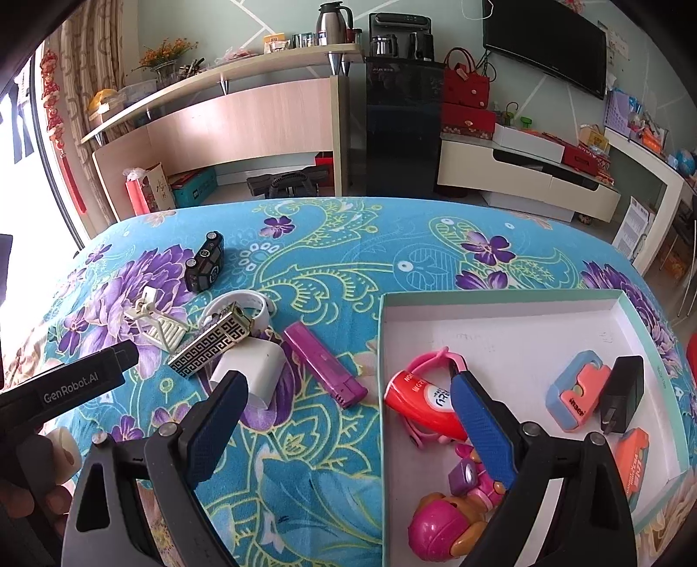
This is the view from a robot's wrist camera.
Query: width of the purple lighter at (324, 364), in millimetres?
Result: approx. 19 mm
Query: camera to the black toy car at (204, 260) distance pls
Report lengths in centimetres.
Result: approx. 23.9 cm
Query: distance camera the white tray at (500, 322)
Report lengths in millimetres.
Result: approx. 204 mm
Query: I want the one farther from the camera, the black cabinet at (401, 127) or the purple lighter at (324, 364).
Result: the black cabinet
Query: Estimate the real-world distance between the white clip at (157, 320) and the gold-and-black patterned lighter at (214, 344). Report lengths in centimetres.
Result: approx. 6.4 cm
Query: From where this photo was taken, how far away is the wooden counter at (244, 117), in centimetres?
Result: approx. 106.7 cm
